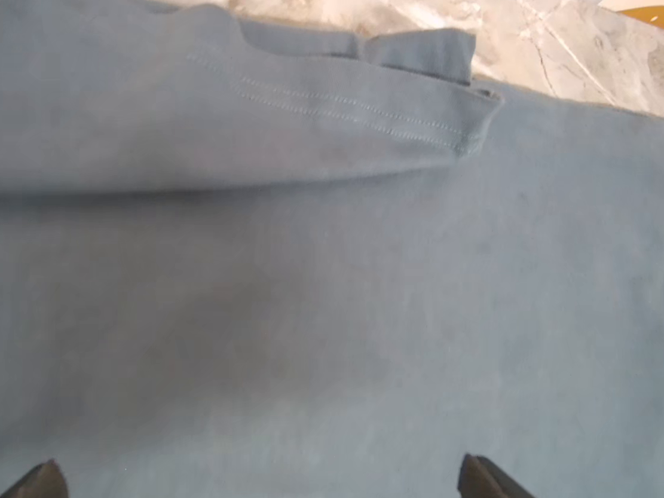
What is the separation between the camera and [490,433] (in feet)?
0.606

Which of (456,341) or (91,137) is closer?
(91,137)

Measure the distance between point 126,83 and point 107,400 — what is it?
10.8cm

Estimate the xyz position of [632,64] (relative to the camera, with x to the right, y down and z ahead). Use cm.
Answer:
(18.8, -11.1, 30.0)

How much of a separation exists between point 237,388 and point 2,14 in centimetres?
15.3

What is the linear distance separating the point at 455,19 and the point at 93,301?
22.6cm

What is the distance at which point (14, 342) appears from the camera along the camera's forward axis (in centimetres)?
11.1

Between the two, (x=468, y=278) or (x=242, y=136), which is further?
(x=468, y=278)

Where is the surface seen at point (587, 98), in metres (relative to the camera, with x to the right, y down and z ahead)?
(0.147, -0.083, 0.270)

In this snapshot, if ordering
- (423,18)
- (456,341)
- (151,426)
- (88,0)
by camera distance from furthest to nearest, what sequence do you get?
(423,18) → (456,341) → (88,0) → (151,426)

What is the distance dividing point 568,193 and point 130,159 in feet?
0.735

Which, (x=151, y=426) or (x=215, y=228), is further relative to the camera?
(x=215, y=228)

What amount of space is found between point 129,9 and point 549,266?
0.733 ft

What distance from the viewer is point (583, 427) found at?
0.209 meters

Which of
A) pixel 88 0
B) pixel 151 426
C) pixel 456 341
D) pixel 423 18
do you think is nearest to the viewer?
pixel 151 426

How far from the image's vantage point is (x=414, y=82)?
21.1cm

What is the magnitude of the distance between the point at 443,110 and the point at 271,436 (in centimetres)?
16.5

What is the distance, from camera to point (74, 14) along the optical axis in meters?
0.141

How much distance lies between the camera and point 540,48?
0.262 metres

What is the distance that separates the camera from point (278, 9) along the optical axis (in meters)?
0.184

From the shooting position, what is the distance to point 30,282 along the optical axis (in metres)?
0.116

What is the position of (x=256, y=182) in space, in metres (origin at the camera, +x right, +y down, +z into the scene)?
(-0.032, -0.025, 0.160)

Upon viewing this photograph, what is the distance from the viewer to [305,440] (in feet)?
0.483
